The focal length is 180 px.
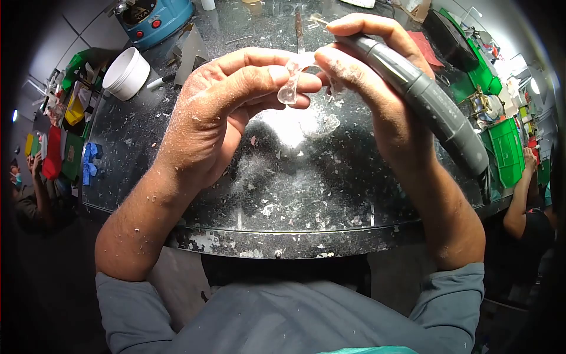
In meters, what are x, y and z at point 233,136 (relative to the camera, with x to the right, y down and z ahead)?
(-0.050, -0.033, 0.160)

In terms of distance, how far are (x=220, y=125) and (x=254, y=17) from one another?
31.0 centimetres

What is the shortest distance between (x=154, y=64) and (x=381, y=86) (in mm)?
388

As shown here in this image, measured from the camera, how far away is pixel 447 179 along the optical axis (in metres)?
0.122

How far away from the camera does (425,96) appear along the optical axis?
3.06 inches

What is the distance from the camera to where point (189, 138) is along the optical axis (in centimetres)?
10.1

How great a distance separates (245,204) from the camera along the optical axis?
0.199 m

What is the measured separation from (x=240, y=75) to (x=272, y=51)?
4.5 centimetres

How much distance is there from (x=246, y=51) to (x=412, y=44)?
0.411ft

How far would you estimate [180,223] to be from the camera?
19.5 centimetres

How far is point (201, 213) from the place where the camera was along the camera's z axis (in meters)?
0.196

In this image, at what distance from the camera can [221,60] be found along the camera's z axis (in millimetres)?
116

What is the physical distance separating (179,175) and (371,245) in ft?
0.719

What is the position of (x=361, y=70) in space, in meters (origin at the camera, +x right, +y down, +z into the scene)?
(0.047, -0.065, 0.095)

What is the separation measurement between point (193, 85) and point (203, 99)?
35 mm

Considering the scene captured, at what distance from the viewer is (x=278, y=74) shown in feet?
0.349

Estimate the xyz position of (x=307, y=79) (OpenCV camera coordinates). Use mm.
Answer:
(14, -66, 116)

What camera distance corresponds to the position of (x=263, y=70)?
0.101 m
